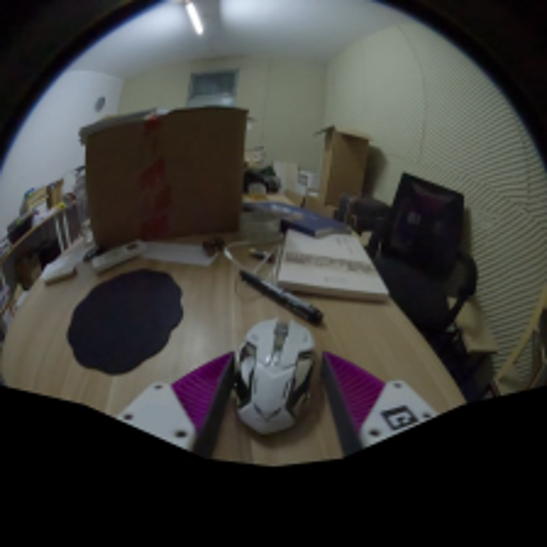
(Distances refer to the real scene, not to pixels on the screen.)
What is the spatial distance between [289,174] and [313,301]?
10.091ft

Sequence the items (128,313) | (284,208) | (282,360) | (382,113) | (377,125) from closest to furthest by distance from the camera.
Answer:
(282,360)
(128,313)
(284,208)
(382,113)
(377,125)

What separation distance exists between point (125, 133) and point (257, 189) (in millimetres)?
664

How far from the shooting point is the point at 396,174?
4.862 ft

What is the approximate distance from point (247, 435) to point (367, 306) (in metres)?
0.236

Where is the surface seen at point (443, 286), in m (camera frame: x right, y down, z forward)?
(0.885, 0.073, 0.849)

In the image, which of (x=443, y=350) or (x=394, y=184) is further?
(x=394, y=184)

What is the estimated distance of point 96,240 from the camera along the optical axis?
1.313 ft

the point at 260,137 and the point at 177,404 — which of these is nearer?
the point at 177,404

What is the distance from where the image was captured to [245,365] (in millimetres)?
164

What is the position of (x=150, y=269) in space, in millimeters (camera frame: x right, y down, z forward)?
(-222, -6, 338)

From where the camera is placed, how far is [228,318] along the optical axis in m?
0.255

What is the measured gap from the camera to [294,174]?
295.2 cm

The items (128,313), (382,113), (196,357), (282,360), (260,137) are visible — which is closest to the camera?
(282,360)

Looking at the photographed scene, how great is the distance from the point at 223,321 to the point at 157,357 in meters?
0.093

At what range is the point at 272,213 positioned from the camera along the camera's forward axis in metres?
0.497

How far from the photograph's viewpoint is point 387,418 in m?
0.069

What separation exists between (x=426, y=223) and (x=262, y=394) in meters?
1.203

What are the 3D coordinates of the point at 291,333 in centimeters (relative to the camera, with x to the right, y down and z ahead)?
(1.7, 5.6, 19.2)

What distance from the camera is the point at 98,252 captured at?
15.20 inches

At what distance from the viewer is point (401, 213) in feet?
3.385

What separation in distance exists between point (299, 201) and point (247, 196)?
1.726 m

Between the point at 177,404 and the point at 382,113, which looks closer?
the point at 177,404
